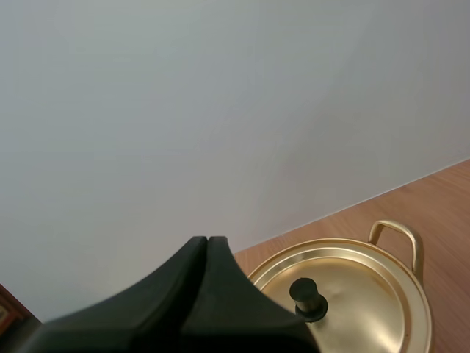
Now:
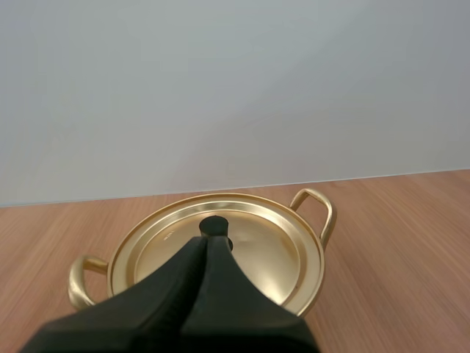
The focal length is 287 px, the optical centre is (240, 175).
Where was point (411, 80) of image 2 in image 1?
[453, 58]
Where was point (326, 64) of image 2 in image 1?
[354, 81]
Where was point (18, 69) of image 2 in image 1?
[98, 189]
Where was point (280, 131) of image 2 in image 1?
[331, 158]
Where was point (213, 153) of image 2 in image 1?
[275, 199]
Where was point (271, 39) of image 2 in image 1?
[293, 82]
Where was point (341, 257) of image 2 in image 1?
[445, 273]
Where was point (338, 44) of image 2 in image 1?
[360, 59]
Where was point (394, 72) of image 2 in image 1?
[430, 59]
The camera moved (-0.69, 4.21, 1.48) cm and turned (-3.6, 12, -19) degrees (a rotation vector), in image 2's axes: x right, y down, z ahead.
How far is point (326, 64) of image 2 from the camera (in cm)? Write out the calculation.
Same point in image 1: (354, 81)
Lens distortion: small
With the camera's turn undone = (354, 81) rotated by (3.6, -12, 19) degrees = (317, 99)
Disparity in y = 99 - 64 = 35 px
Pixels from centre = 99 - 175 = -76 px
Depth = (focal length * move down - pixels from centre * move ahead) / disparity = (287 * 4.21 - (-76) * 1.48) / 35 = (1208.27 - (-112.48)) / 35 = 1320.75 / 35 = 37.7 cm
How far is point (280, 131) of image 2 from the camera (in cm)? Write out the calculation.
Same point in image 1: (331, 158)
Lens distortion: small
With the camera's turn undone = (331, 158) rotated by (3.6, -12, 19) degrees = (273, 161)
Disparity in y = 161 - 131 = 30 px
Pixels from centre = 161 - 175 = -14 px
Depth = (focal length * move down - pixels from centre * move ahead) / disparity = (287 * 4.21 - (-14) * 1.48) / 30 = (1208.27 - (-20.72)) / 30 = 1228.99 / 30 = 41.0 cm
